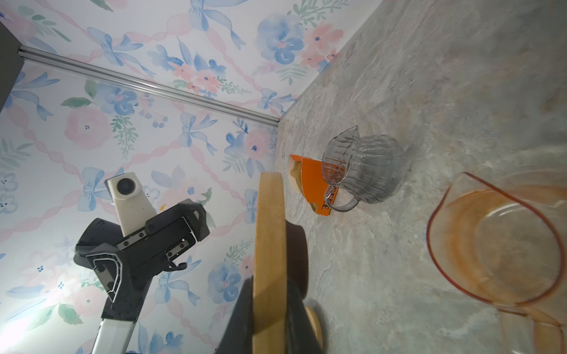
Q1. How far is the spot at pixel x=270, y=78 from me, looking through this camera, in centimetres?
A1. 70.2 cm

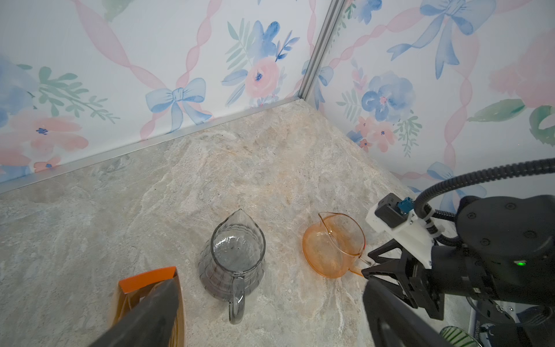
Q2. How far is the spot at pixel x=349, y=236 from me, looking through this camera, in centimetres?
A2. 44.7 cm

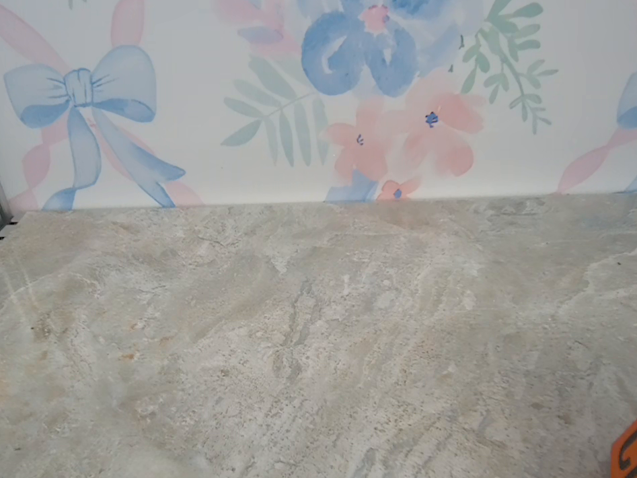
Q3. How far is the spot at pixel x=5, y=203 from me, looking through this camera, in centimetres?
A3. 45.2 cm

